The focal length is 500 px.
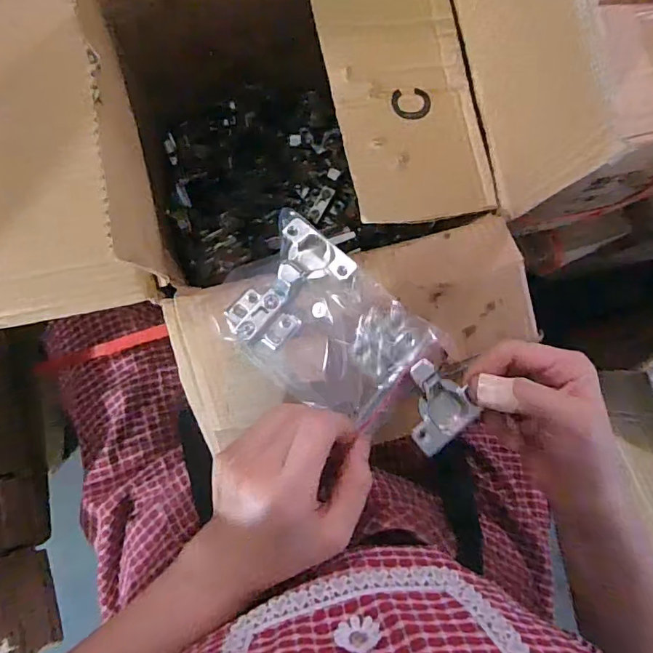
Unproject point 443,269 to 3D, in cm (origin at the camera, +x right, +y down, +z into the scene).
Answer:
(9.1, -4.4, 38.9)

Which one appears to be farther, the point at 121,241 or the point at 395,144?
the point at 395,144

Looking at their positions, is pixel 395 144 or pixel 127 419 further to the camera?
pixel 127 419

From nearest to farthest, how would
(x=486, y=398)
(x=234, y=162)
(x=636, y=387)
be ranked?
(x=486, y=398) < (x=234, y=162) < (x=636, y=387)

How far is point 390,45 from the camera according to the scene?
0.405 metres

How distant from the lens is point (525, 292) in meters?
0.389

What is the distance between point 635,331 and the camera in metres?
0.799

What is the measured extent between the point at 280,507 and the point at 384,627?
3.65 inches

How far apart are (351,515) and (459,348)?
0.492ft

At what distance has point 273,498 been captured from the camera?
0.917ft

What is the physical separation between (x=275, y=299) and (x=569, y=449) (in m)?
0.216

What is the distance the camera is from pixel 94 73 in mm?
280

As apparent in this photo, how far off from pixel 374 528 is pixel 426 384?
12.2cm

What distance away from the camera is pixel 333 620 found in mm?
295

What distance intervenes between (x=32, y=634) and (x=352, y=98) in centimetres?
57.6

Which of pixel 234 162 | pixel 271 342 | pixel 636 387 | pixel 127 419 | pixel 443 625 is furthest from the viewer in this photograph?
pixel 636 387

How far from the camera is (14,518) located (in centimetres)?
51.3

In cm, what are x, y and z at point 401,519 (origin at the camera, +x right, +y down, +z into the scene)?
(5.6, 14.4, 37.4)

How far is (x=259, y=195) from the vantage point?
0.579 metres

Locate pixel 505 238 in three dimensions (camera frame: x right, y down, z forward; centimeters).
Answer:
(13.9, -6.8, 38.9)

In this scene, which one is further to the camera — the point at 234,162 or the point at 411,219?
the point at 234,162

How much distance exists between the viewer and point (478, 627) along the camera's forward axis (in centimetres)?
28.3

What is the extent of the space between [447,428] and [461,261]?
0.134 meters
